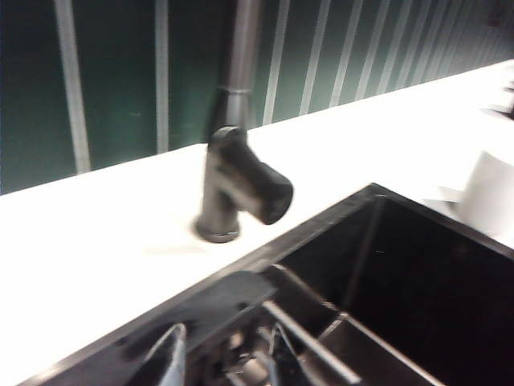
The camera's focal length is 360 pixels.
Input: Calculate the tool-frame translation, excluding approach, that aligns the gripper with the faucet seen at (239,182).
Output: The sideways and vertical offset from the gripper's axis to the faucet seen at (239,182) is 0.010 m to the left and 0.041 m down.
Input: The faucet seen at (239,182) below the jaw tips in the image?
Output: No.
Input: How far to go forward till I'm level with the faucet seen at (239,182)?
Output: Only counting the approach direction, the faucet seen at (239,182) is forward of the fingertip plane by 0.168 m.
